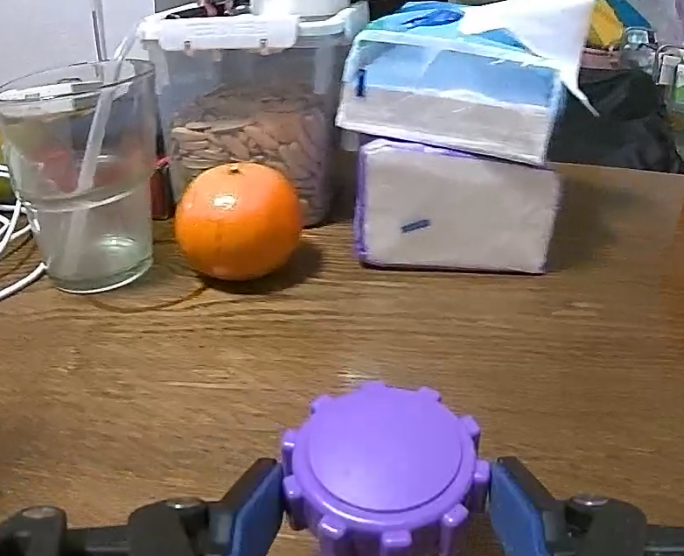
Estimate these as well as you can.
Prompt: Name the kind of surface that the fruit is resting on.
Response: It is resting on a brown wood-grain tabletop.

Prompt: Camera distance of the surface at x=430, y=164?
Response: Approx. 0.309 m.

Prompt: checking depth order, the surface at x=106, y=52 or the surface at x=663, y=447 nearer the camera?
Response: The surface at x=663, y=447.

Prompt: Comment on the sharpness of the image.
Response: Slightly soft, but objects are recognizable

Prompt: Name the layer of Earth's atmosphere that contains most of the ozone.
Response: The stratosphere

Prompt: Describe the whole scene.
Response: A gripper holds a purple notched cap in the foreground, above a brown wood-grain tabletop. Farther back are a clear glass with a straw-like tube in it, an orange fruit, a clear lidded container of brown pieces, and two stacked packs, the upper one with a white sheet sticking out. Assorted clutter fills the background.

Prompt: Is it the case that the purple notched plastic cap at x=383, y=479 lies farther from the camera than the brown wooden table at x=612, y=341? Return a boolean.
Response: False

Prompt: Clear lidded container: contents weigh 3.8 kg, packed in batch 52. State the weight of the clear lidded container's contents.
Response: 3.8 kg

Prompt: Can you tell me which is farther away, the surface at x=672, y=38 or the surface at x=79, y=439?
Response: The surface at x=672, y=38.

